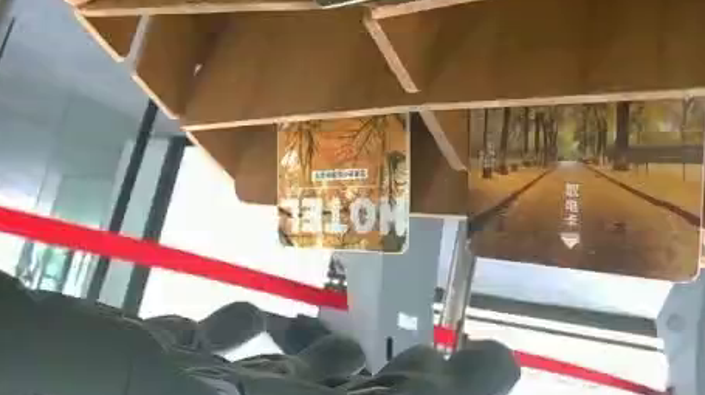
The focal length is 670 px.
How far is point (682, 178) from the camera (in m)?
0.130
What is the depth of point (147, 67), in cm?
20.6
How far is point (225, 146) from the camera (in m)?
0.225
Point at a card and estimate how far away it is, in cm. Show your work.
Location: (586, 169)
Edge pixels: (470, 181), (703, 190)
Apparent size = √((703 - 470)² + (190 - 181)²) = 233 px
Actual size ≈ 5.1 cm
Depth = focal length · actual size / apparent size = 670 · 5.1 / 233 = 14.7 cm
